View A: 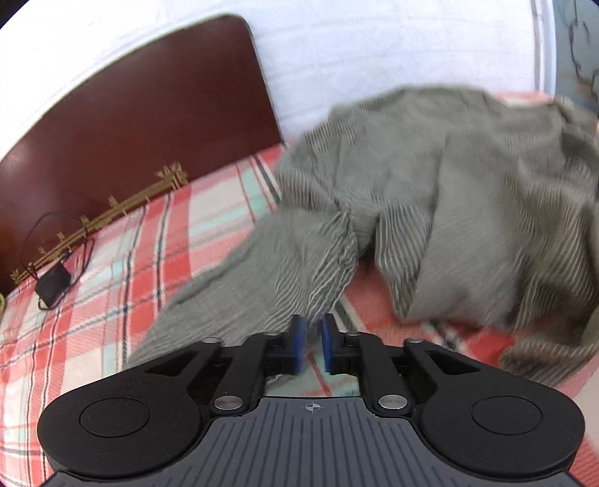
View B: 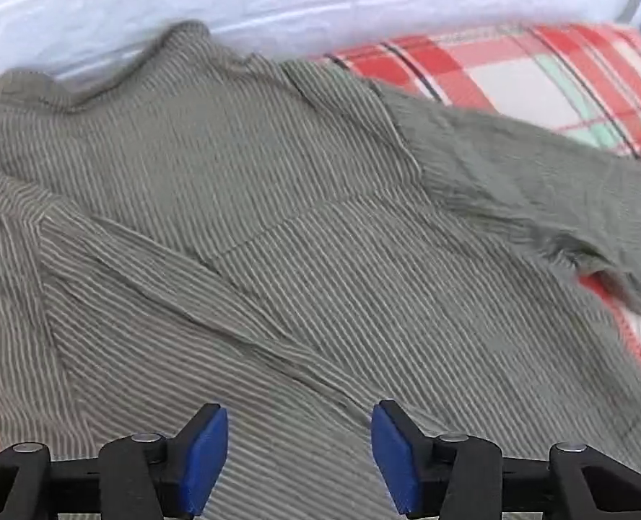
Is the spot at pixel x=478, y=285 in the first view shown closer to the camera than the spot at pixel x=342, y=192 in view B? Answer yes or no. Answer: Yes
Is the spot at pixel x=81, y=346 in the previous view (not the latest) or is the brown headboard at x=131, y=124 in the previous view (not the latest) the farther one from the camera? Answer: The brown headboard at x=131, y=124 in the previous view (not the latest)
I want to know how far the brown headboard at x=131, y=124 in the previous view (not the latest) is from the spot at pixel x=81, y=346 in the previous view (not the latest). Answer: About 31.6 cm
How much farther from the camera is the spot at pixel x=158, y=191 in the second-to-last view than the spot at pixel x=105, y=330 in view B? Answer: 14.7 cm
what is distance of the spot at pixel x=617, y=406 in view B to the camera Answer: About 26.7 cm
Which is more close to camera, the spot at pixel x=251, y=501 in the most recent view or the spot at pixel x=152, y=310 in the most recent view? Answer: The spot at pixel x=251, y=501 in the most recent view
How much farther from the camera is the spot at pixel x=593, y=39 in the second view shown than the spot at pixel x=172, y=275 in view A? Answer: 18.5 cm
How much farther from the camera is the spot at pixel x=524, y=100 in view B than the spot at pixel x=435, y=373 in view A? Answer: 32.4 cm
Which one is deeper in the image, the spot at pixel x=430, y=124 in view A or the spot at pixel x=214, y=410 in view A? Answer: The spot at pixel x=430, y=124 in view A
